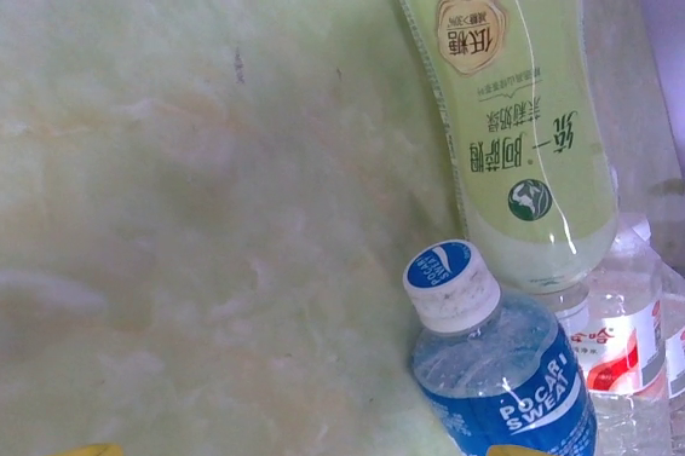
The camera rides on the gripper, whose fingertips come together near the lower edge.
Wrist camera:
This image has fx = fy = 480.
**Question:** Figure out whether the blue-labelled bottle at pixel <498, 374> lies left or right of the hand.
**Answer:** right

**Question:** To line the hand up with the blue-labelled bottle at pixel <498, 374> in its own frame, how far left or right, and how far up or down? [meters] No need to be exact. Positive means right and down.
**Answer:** 0.07, 0.04

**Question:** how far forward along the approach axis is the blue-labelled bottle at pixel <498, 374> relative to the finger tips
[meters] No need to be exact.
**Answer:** 0.07

